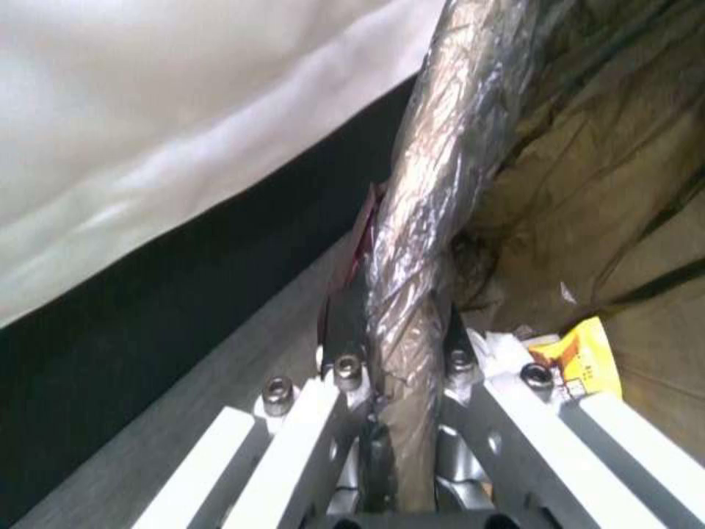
* **depth at the point at (427, 290) (mm):** 104
* **nearer of the point at (438, 201) and the point at (55, 406):** point at (438, 201)
* **estimated depth of the point at (387, 333) (mm):** 105
* **the point at (376, 322) camera distance (mm):** 107
